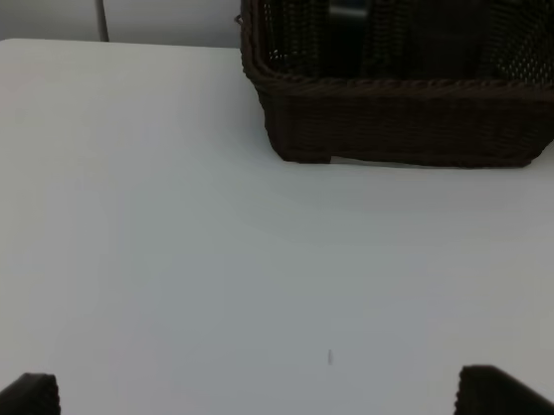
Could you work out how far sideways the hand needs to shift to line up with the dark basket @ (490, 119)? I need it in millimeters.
I'd say 197 mm to the right.
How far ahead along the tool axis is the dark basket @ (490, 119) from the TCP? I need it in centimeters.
37.8 cm ahead.
